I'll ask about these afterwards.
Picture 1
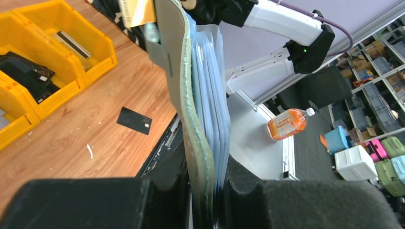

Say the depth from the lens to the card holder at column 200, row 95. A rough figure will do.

8cm

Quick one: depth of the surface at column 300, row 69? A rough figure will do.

53cm

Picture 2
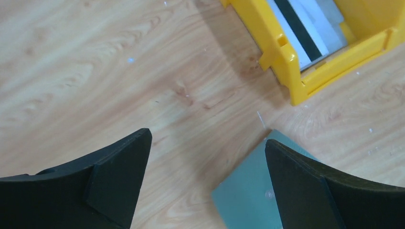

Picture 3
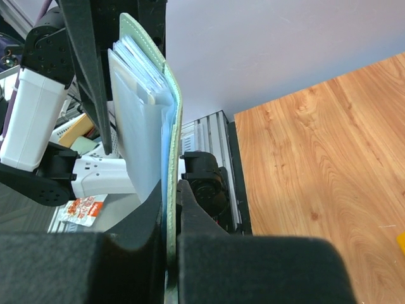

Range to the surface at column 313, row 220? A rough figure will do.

49cm

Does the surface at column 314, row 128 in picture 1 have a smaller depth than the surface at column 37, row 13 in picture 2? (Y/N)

N

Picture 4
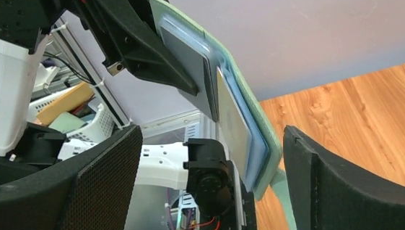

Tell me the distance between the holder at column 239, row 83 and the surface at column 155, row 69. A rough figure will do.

12cm

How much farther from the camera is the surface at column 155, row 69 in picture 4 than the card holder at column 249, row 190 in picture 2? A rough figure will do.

5cm

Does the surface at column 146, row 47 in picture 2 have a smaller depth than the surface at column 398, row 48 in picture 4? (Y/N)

Y

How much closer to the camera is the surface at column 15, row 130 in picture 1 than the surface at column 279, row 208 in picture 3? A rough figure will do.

19cm

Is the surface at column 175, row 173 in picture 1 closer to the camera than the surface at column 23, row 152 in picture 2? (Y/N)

Y

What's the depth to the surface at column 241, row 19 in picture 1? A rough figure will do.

41cm

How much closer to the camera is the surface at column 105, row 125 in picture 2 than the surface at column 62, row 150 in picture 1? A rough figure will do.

15cm

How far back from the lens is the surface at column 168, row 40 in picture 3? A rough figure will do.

63cm

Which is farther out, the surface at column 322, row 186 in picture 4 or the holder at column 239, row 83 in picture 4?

the holder at column 239, row 83 in picture 4

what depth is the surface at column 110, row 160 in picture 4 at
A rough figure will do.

11cm

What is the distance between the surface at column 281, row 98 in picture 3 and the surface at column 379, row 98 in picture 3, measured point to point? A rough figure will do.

21cm

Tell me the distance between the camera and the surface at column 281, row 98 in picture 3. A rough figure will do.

72cm

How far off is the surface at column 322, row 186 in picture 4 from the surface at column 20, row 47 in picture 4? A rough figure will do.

36cm

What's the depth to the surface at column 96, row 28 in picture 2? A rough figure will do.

26cm

